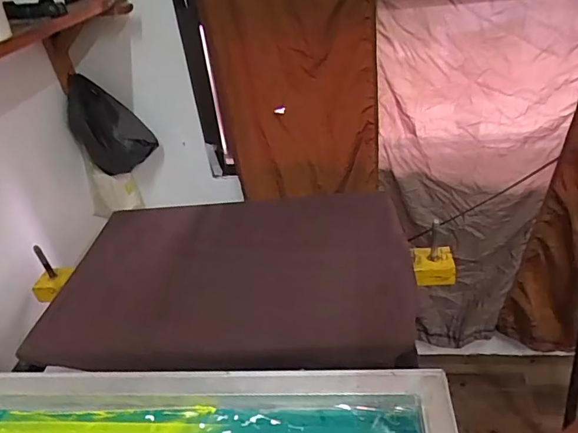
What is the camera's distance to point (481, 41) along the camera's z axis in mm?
1008

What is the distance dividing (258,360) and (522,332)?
42.60 inches

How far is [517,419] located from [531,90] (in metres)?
1.01

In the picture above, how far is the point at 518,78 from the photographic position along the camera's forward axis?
102.3 centimetres

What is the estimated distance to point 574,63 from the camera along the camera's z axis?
978 mm

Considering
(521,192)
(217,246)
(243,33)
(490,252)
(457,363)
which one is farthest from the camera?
(457,363)

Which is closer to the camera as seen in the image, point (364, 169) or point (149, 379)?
point (149, 379)

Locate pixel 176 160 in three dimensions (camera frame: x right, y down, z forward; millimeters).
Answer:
(-308, -154, 1245)

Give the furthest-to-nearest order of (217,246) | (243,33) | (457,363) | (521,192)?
1. (457,363)
2. (521,192)
3. (243,33)
4. (217,246)

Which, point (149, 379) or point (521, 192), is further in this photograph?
point (521, 192)

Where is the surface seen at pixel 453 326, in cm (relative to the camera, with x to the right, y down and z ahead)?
(51.2, 34.4, 141.7)

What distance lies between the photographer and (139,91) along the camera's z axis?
1145mm

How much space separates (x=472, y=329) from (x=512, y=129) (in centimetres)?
65.2

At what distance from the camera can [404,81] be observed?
1051mm

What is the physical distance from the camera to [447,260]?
0.79m

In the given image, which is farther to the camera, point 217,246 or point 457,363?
point 457,363

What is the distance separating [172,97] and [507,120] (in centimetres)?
81.2

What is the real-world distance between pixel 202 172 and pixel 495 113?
0.76m

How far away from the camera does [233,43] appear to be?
103.4cm

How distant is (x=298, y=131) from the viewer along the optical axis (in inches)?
46.35

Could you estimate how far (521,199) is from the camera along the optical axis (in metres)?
1.14

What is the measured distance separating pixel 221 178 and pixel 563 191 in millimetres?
874

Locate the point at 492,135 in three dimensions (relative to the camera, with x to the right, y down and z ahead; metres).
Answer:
(0.488, -0.195, 1.089)
